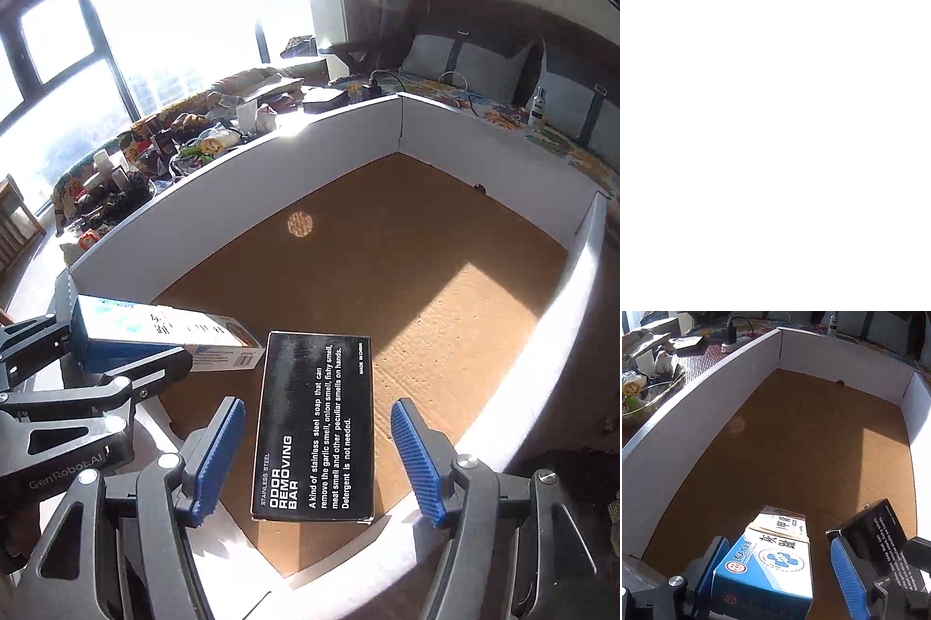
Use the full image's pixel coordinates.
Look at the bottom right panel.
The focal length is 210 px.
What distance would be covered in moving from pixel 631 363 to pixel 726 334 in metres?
0.42

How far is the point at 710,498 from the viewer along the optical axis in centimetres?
22.1

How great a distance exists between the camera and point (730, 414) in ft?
0.99

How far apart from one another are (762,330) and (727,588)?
1138 millimetres

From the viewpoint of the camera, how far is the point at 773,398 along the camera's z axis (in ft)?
1.15

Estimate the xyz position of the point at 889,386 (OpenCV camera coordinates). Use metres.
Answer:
(0.238, -0.173, 0.370)

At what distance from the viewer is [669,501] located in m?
0.21

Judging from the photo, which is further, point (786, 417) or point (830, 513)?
point (786, 417)

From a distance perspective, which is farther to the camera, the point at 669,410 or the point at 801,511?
the point at 801,511

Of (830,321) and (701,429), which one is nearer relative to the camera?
(701,429)

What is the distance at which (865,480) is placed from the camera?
253 millimetres

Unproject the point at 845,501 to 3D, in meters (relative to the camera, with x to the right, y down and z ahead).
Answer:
(0.082, 0.041, 0.231)

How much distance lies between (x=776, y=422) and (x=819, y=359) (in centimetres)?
20.1

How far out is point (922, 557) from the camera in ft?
0.29

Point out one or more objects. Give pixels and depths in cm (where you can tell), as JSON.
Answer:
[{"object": "tray", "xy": [672, 442], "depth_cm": 18.8}, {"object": "blue box", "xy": [764, 576], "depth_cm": 7.5}, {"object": "glass bowl", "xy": [651, 405]}]

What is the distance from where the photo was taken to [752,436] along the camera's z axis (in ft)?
0.94

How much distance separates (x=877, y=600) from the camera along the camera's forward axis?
0.202ft

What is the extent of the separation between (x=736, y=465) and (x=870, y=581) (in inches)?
8.21
